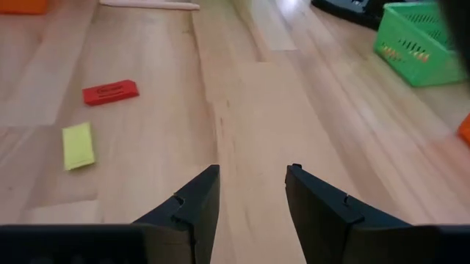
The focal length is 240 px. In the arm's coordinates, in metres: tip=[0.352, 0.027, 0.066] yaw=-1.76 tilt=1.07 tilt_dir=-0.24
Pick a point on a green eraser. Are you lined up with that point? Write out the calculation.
Green eraser: at (78, 155)
Where the gripper would land if it went straight down: (239, 231)
Error right in the image ≈ -0.127 m
Error up in the image ≈ 0.052 m
Image right, in the arm's axes = (cos(yaw), sin(yaw)) = (cos(-1.76), sin(-1.76)) = (-0.188, -0.982)
Image up, in the arm's axes = (-sin(yaw), cos(yaw)) = (0.982, -0.188)
Move = error right × image right + error up × image up = -0.127 × (-0.188, -0.982) + 0.052 × (0.982, -0.188) = (0.075, 0.115) m
Target = tip + move = (0.352, 0.027) + (0.075, 0.115) = (0.427, 0.142) m
Distance to move = √(0.075² + 0.115²) = 0.137 m
Lined up (within 0.02 m)? 0.137 ≥ 0.02, so no
